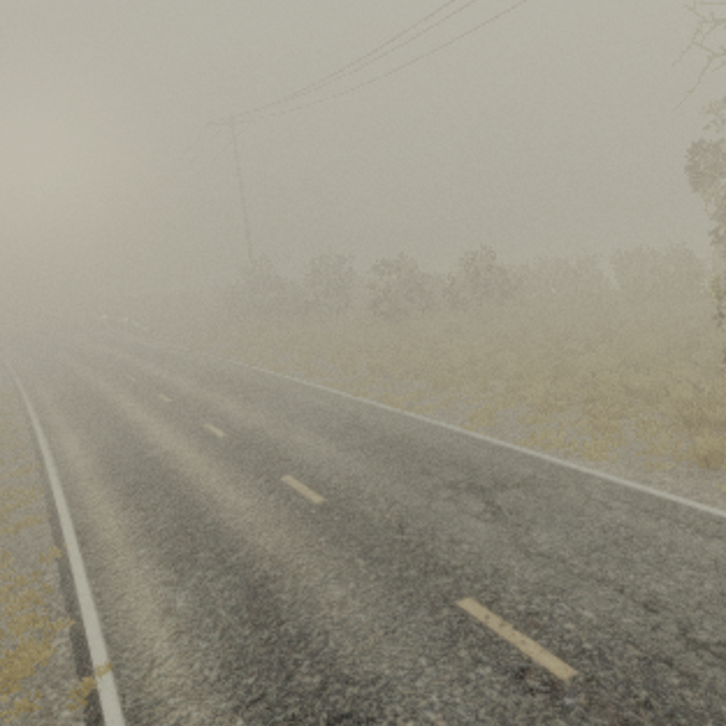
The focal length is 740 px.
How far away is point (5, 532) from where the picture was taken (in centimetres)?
1480

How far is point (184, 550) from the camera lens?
1170 cm

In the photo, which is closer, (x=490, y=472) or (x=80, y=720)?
(x=80, y=720)

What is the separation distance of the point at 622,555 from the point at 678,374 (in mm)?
7776

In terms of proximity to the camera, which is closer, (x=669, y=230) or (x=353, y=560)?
(x=353, y=560)

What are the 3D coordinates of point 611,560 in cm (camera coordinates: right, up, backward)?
(282, -215, -904)

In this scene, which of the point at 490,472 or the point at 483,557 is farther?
the point at 490,472

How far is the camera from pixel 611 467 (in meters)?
12.3

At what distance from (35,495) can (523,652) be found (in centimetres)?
1224

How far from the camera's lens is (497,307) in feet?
95.3

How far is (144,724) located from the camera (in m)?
7.90

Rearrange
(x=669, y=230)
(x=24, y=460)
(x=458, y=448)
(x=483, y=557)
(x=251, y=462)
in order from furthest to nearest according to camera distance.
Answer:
(x=669, y=230), (x=24, y=460), (x=251, y=462), (x=458, y=448), (x=483, y=557)

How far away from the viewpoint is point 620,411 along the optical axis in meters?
14.7

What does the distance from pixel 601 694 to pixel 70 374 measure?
3053 cm

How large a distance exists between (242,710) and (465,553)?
3.33 metres

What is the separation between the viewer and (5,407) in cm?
2954

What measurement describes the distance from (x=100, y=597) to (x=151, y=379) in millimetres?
17627

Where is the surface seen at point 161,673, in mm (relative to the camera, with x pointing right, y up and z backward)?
(-2165, -3221, -8678)

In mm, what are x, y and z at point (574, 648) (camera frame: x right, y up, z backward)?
(1967, -2574, -7560)

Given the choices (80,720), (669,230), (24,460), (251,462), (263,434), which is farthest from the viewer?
(669,230)

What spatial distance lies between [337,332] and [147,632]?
21.9m

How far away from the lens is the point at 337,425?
16.9m
